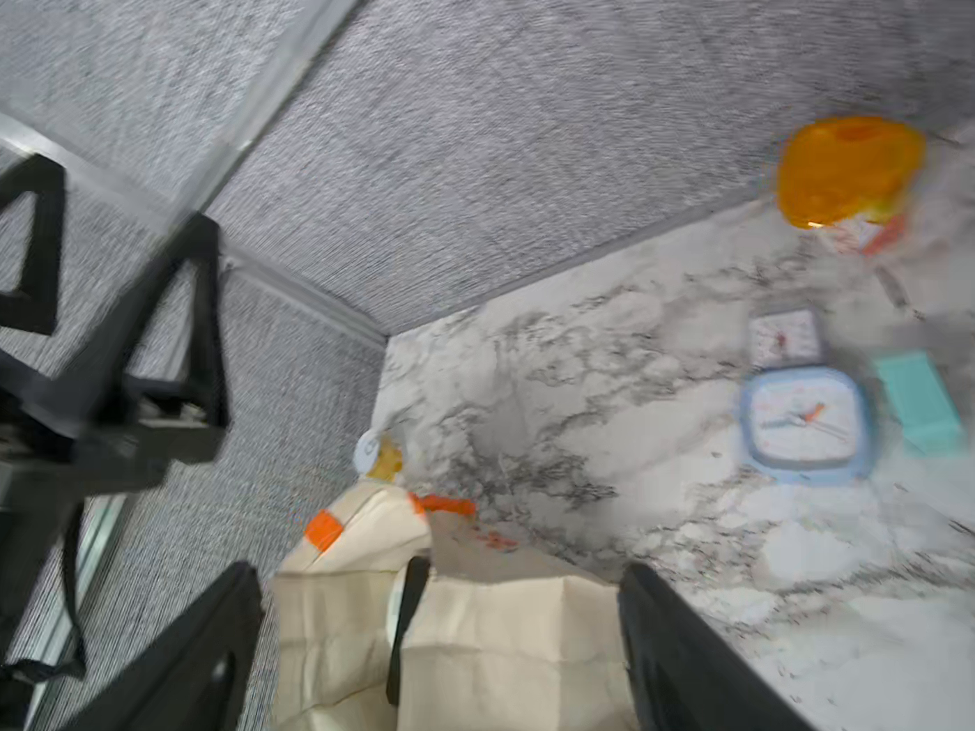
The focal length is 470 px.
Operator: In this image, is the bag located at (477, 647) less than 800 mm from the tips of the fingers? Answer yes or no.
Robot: Yes
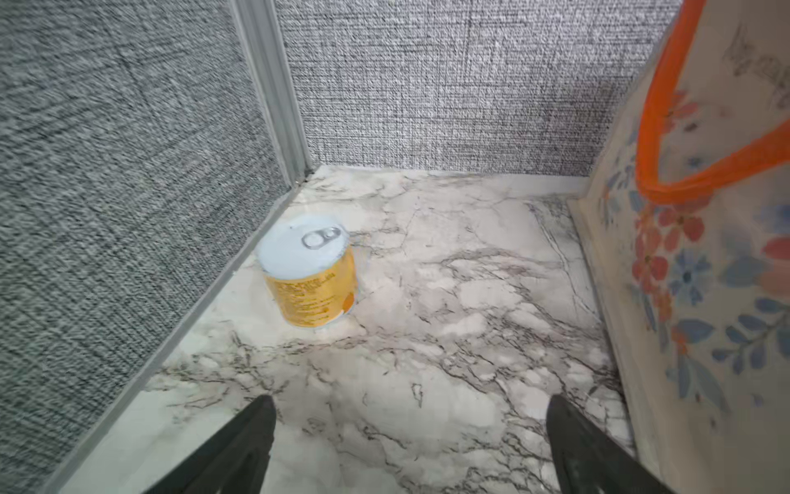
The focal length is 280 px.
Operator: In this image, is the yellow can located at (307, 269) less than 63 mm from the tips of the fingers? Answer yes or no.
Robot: No
